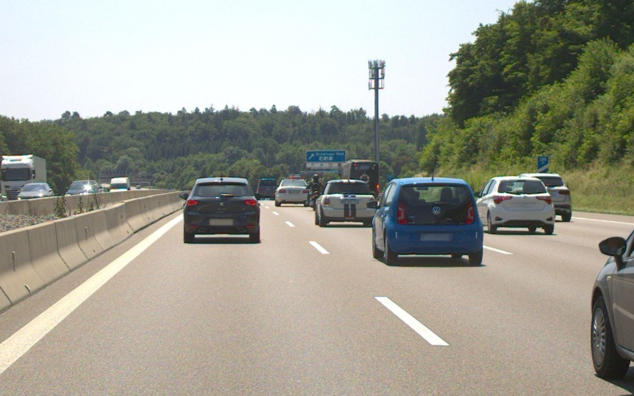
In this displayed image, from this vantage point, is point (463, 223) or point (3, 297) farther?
point (463, 223)

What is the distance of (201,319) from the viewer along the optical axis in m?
17.8

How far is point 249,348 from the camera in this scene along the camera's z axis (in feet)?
49.2

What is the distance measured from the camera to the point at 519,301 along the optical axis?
20.7 meters

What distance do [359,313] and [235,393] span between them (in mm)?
6907

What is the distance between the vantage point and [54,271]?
75.9 ft

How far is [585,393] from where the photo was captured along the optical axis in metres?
12.2

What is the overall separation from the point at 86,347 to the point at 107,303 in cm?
511

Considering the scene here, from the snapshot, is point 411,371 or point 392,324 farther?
point 392,324

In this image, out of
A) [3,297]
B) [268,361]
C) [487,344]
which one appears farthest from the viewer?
[3,297]

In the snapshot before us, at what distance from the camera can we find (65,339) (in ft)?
51.2

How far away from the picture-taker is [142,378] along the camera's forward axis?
501 inches

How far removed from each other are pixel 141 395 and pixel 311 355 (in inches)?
125

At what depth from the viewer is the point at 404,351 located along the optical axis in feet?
48.9

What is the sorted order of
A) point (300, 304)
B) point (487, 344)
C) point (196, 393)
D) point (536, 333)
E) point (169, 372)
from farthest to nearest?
point (300, 304) → point (536, 333) → point (487, 344) → point (169, 372) → point (196, 393)

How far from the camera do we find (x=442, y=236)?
2756 centimetres

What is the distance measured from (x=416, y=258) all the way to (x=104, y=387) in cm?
1591

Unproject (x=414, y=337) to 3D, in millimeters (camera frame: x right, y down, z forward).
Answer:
(890, 1265, 15999)

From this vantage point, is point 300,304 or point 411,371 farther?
point 300,304

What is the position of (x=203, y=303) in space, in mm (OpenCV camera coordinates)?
(-1291, 1198, 20005)

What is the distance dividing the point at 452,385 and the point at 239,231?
2460 centimetres

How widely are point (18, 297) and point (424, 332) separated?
5097mm

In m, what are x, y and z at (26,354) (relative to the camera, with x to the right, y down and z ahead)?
(-2.39, 1.28, 14.36)
